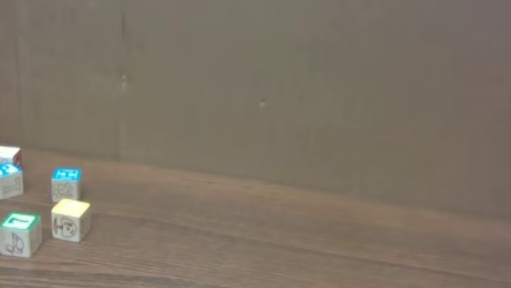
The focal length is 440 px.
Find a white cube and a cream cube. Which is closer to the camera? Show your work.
White cube: pixel (3, 172), depth ~ 49.7 cm
Cream cube: pixel (69, 216), depth ~ 43.5 cm
Depths: 43.5 < 49.7
Closer to the camera: cream cube
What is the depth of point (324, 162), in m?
0.622
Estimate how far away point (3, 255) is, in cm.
41.1
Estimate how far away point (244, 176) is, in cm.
64.5
